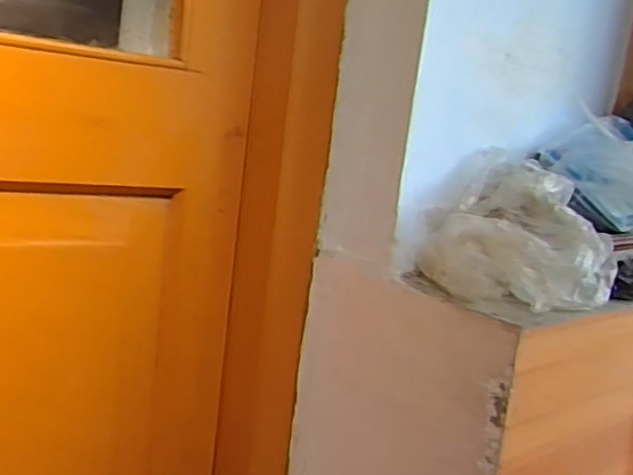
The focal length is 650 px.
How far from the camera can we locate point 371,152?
573 millimetres

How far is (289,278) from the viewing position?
0.616 metres

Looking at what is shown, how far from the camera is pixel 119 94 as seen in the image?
561 mm

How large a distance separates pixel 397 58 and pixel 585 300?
0.250m

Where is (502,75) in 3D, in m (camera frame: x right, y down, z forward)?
(0.167, -0.146, 0.594)

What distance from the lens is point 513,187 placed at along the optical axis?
54.8cm

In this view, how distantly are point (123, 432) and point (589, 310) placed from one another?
0.435 m

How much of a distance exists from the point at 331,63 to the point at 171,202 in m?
0.195

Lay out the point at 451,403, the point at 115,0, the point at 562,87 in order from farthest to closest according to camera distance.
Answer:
the point at 115,0
the point at 562,87
the point at 451,403

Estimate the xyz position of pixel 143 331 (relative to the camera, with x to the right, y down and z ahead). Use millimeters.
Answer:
(-166, 90, 618)

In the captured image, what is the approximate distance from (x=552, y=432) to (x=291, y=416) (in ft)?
1.343

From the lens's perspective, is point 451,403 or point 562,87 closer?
point 451,403

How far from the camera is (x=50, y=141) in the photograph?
55.1cm

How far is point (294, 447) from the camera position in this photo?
2.168 ft

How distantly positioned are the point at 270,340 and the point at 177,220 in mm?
145

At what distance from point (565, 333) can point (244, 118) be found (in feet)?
1.722

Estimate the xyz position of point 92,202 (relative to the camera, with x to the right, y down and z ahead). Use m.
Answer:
(-0.203, -0.032, 0.584)

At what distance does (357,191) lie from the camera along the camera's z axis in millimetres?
585

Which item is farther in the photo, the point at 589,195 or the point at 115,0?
the point at 115,0

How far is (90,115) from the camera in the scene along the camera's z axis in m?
0.559

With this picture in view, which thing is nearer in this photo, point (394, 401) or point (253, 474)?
point (394, 401)

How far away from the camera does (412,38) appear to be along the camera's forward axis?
536 millimetres

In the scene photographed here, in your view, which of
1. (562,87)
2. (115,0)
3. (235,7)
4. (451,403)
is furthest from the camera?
(115,0)
